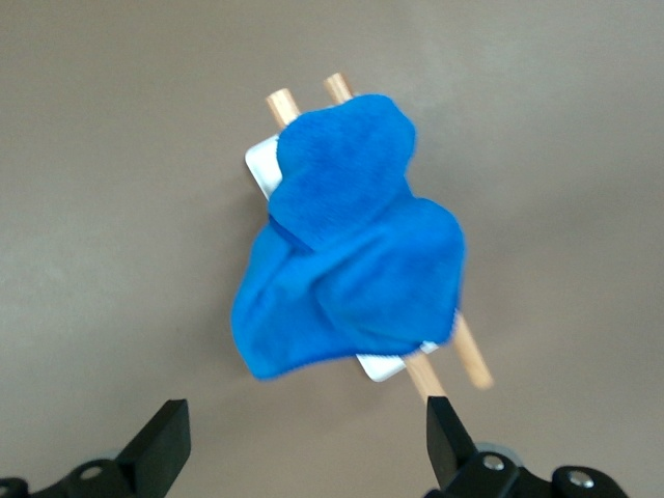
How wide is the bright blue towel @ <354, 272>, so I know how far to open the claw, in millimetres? 127
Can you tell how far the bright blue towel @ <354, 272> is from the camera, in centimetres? 22.9
